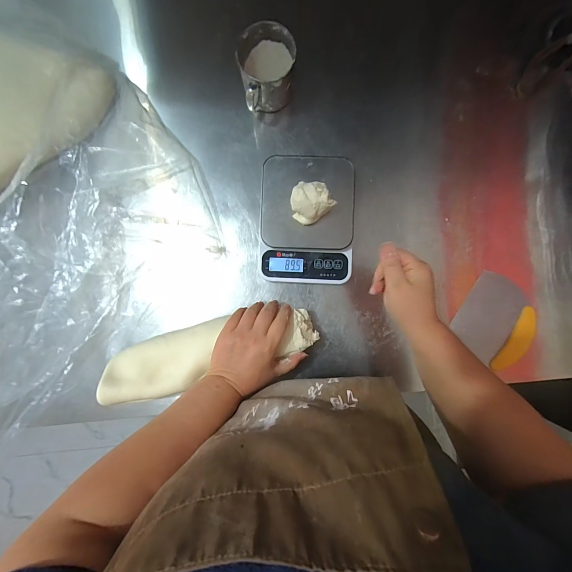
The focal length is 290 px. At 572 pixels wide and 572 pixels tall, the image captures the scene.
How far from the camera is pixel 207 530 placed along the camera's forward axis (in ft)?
0.467

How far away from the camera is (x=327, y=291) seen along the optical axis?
1.538 feet

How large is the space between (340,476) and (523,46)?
26.30 inches

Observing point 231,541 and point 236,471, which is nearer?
point 231,541

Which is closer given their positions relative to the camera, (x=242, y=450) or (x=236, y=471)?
(x=236, y=471)

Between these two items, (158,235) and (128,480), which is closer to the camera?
(128,480)

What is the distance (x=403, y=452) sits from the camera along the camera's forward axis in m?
0.182

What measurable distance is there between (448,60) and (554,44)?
6.17 inches

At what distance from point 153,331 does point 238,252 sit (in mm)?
193

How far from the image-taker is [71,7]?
0.528m

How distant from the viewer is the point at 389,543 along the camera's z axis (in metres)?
0.140

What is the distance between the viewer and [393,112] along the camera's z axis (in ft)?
1.563

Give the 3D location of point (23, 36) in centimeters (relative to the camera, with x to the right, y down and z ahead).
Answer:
(-36.2, -34.4, 39.7)

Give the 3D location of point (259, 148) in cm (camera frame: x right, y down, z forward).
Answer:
(-4.3, -22.5, 47.3)

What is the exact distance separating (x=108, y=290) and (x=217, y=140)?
1.002ft

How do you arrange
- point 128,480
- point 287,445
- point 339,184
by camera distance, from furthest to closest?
point 339,184 → point 128,480 → point 287,445

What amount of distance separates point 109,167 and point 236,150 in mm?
193

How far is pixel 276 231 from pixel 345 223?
0.344 ft

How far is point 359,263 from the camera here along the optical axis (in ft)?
1.537

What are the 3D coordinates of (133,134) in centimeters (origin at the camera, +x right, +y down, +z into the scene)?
(-22.1, -22.0, 41.8)

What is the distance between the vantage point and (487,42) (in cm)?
45.1

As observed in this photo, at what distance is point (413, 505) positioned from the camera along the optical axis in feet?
0.506

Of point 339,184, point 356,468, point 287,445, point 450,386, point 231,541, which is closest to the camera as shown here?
point 231,541
